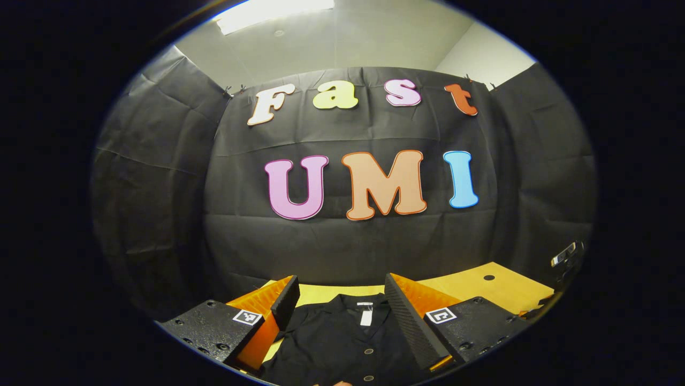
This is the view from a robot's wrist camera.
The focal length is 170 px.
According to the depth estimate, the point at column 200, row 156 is 66.8 cm from the camera.
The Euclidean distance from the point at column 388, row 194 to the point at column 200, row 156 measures 98.7 cm.
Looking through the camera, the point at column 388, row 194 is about 62.4 cm away.
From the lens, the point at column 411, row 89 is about 66.2 cm away.
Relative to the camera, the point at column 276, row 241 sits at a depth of 66.1 cm.
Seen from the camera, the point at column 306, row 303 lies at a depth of 47.2 cm.
